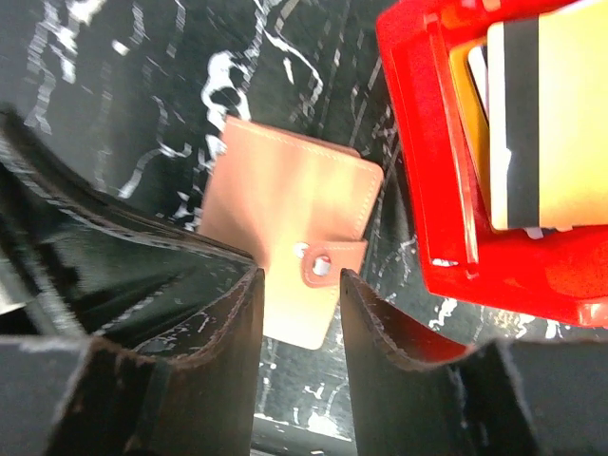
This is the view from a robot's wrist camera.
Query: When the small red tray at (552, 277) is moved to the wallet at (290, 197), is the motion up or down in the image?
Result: up
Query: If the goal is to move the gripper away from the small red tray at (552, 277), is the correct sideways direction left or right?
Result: left
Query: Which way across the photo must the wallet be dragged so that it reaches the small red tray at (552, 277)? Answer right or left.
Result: right
